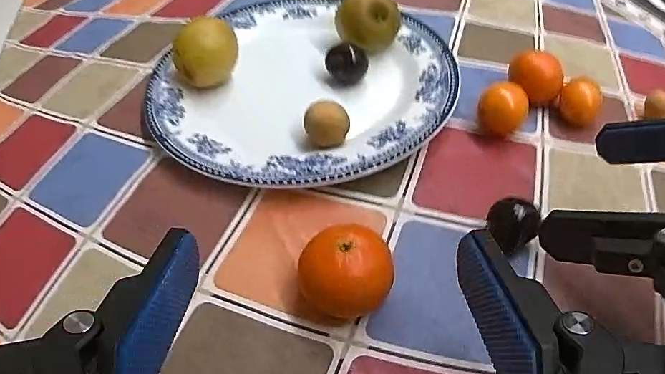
What's the grasp width for the orange, in m? Format: JSON Answer: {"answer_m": 0.039}
depth from camera for the orange
Measure in m. Format: JSON Answer: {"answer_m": 0.164}
